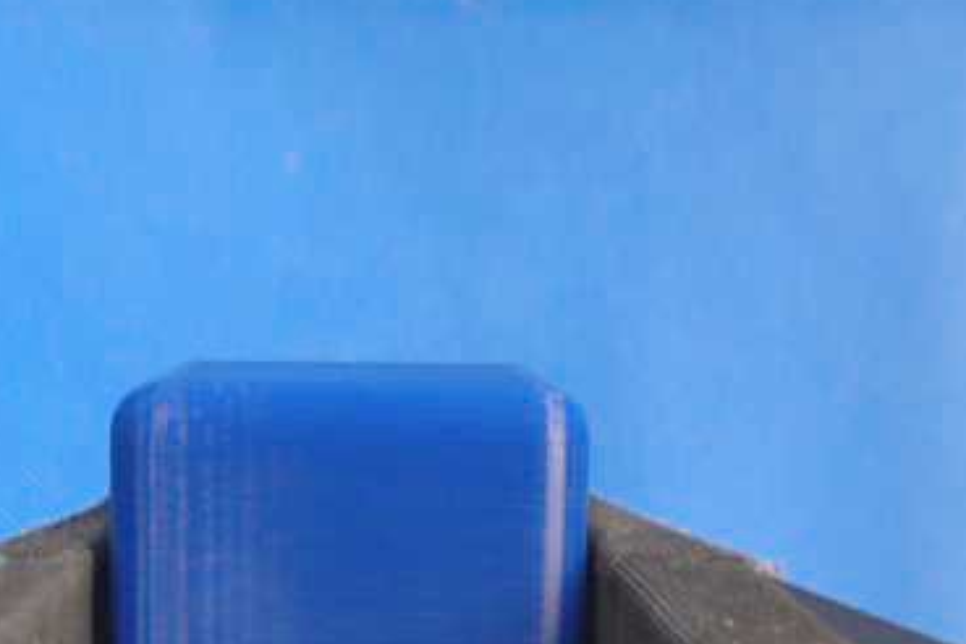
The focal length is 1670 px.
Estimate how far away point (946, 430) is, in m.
0.283
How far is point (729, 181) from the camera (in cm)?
28.0
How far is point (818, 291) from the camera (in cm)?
28.1
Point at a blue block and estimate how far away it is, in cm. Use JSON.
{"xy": [352, 540], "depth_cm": 13.2}
